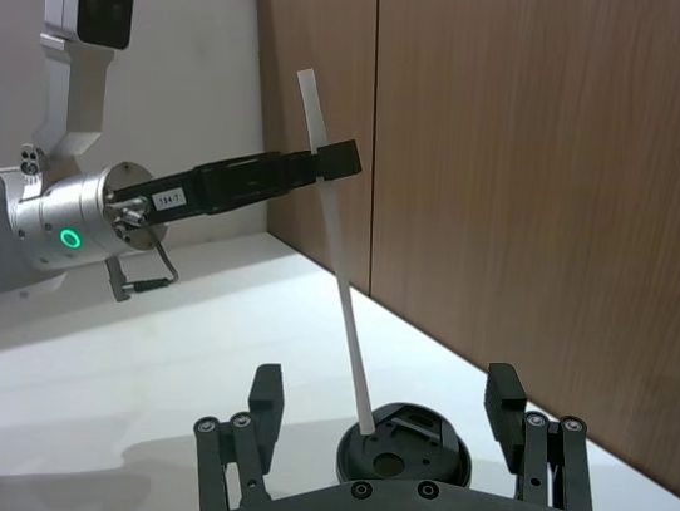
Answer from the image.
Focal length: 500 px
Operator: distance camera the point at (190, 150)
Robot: approximately 93 centimeters
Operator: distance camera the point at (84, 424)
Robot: approximately 50 centimeters
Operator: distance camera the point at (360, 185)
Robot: approximately 73 centimeters
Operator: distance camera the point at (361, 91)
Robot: approximately 68 centimeters
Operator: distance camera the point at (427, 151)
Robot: approximately 59 centimeters
